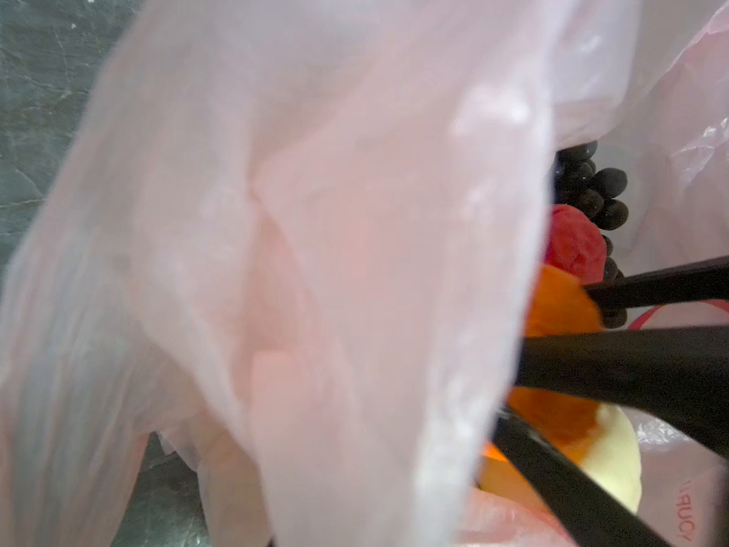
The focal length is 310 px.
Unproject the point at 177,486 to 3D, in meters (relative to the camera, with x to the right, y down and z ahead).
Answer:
(-0.066, 0.070, 0.105)

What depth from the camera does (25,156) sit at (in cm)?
10.0

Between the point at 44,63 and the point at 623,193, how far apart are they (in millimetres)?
319

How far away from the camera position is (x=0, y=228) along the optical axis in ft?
0.305

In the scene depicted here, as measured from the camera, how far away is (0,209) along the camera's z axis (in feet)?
0.308

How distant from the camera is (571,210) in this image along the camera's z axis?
156 millimetres

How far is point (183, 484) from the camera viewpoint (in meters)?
0.106

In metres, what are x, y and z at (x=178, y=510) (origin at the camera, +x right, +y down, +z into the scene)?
(-0.065, 0.077, 0.104)

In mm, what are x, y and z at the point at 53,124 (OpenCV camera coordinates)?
(-121, -54, 106)

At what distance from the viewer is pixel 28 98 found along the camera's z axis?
0.338 feet

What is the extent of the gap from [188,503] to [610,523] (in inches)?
4.75

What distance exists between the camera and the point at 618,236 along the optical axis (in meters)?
0.221

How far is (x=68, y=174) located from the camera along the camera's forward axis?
104mm

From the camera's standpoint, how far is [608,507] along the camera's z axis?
67mm
